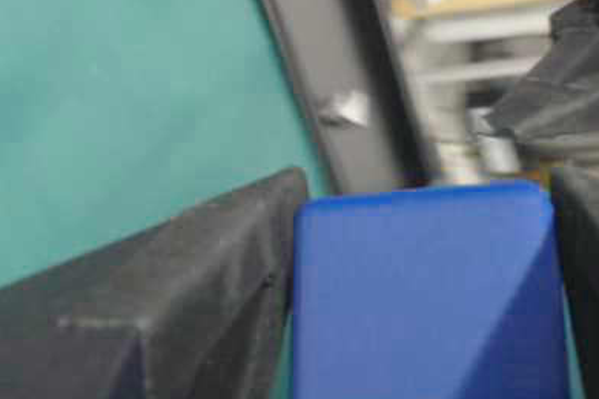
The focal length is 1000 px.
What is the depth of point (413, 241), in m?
0.141
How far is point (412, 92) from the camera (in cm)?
80.4
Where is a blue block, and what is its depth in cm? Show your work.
Pixel: (429, 349)
Endpoints: (293, 333), (563, 314)
Apparent span = sqrt((563 - 293)^2 + (333 - 314)^2) = 271 px
Actual span: about 3.7 cm
Distance = focal length * actual span / apparent span = 1000 * 3.7 / 271 = 13.7 cm
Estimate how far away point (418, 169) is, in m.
0.827
